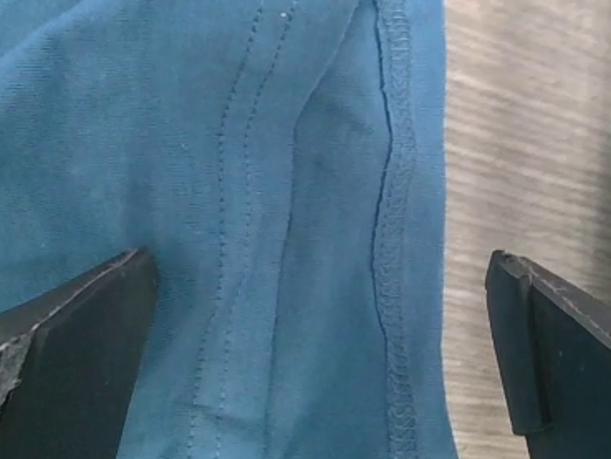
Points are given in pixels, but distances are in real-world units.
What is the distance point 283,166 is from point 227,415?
0.059 m

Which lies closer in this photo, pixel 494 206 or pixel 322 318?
pixel 322 318

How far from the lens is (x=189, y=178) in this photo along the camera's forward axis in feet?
0.467

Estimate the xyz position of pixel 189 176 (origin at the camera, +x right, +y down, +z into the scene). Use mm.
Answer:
(-25, -12, 142)

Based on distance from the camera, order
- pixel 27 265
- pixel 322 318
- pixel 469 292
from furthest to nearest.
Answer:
pixel 469 292 → pixel 322 318 → pixel 27 265

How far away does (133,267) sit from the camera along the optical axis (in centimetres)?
14.1

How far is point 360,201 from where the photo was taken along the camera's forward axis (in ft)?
0.526

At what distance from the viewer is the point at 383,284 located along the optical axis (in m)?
0.162

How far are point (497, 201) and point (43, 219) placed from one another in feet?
0.393

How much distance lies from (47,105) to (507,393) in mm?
116

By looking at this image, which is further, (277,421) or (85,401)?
(277,421)

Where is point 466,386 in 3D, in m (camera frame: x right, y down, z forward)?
(0.046, 0.045, 0.186)

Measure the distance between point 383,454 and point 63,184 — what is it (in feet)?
0.327

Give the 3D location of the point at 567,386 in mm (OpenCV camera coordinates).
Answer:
(44, 26, 107)

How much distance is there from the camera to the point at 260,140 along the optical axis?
0.147 metres

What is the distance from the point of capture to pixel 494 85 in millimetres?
181

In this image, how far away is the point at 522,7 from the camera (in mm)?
182

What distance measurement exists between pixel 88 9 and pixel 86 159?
0.103 ft

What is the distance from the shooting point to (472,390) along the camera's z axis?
0.187 m

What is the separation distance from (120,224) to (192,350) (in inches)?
1.30

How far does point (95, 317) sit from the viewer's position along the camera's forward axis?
0.396ft

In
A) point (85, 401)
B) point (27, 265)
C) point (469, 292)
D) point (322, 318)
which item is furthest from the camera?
point (469, 292)

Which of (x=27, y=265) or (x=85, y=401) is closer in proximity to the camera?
(x=85, y=401)
